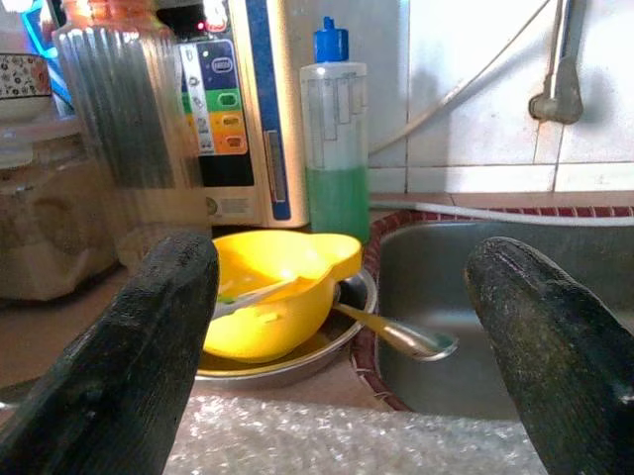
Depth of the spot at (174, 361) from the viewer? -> Its depth is about 7.4 centimeters.
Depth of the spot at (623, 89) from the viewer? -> Its depth is about 47.4 centimeters.
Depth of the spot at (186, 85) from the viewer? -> Its depth is about 37.0 centimeters.
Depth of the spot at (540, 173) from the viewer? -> Its depth is about 52.4 centimeters.
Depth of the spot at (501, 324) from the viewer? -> Its depth is about 8.5 centimeters.
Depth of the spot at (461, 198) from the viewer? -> Its depth is about 52.7 centimeters.
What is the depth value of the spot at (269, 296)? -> It's 22.3 centimeters away.
